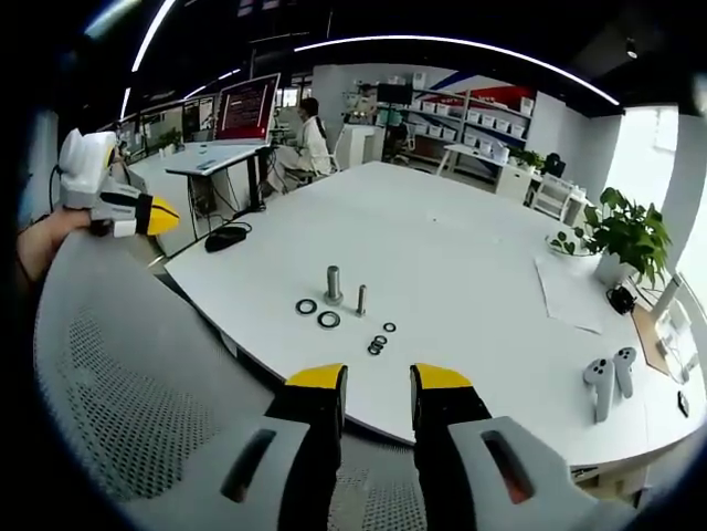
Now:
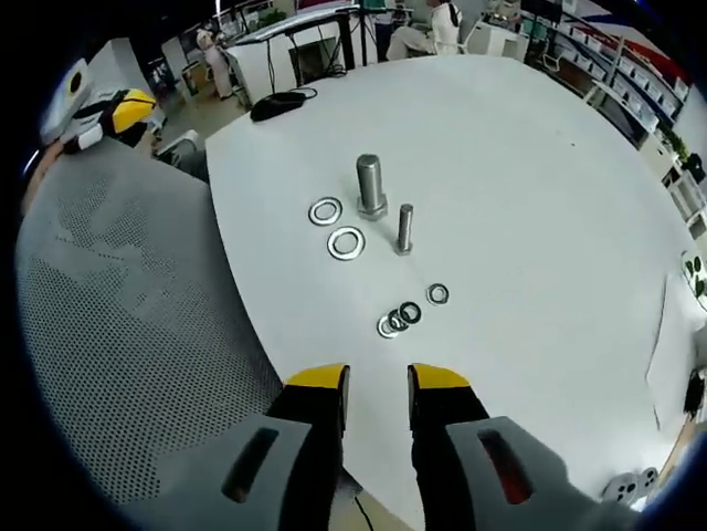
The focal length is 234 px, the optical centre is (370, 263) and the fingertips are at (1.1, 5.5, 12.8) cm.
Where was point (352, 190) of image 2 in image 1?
[317, 291]
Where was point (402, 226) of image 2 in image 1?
[361, 298]
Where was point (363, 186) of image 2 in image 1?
[330, 285]
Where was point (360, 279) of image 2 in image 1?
[344, 335]
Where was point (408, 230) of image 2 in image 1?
[363, 301]
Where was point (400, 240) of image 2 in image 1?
[359, 308]
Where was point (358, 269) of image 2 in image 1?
[340, 331]
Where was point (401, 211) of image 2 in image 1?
[360, 290]
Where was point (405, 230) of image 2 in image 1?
[362, 301]
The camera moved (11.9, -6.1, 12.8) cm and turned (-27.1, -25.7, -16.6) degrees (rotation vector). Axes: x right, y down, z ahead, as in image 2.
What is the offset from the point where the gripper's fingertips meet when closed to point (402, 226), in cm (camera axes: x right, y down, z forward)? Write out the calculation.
Match in image 1: (361, 298)
Lens distortion: small
Corrected for the turn = (361, 298) rotated by (27.1, 25.7, 16.6) degrees = (481, 195)
Parallax in x = 481 − 402 = 79 px
Pixels from centre = 481 − 370 = 111 px
Depth = (focal length × move right − pixels from centre × move ahead) / parallax = (234 × 11.9 − 111 × 12.8) / 79 = (2784.6 − 1420.8) / 79 = 1363.8 / 79 = 17.3 cm
Right of the camera = (x − centre x) × depth / focal length = (402 − 370) × 17.3 / 234 = 2.4 cm
Down from the camera = (y − centre y) × depth / focal length = (226 − 263) × 17.3 / 234 = -2.7 cm
Offset = (right, down, depth) − fingertips = (2.4, -2.7, 17.3) − (1.1, 5.5, 12.8) = (1.3, -8.2, 4.5) cm
Would the fingertips close on that exact spot? no
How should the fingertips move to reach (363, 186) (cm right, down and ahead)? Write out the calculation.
Match in image 1: (330, 285)
Lens distortion: small
Corrected for the turn = (330, 285) rotated by (27.1, 25.7, 16.6) degrees = (451, 171)
Parallax in x = 451 − 363 = 88 px
Pixels from centre = 451 − 370 = 81 px
Depth = (focal length × move right − pixels from centre × move ahead) / parallax = (234 × 11.9 − 81 × 12.8) / 88 = (2784.6 − 1036.8) / 88 = 1747.8 / 88 = 19.9 cm
Right of the camera ≈ -0.6 cm
Down from the camera ≈ -6.8 cm
Offset = (right, down, depth) − fingertips = (-0.6, -6.8, 19.9) − (1.1, 5.5, 12.8) = (-1.7, -12.3, 7.1) cm
Would the fingertips close on that exact spot? no
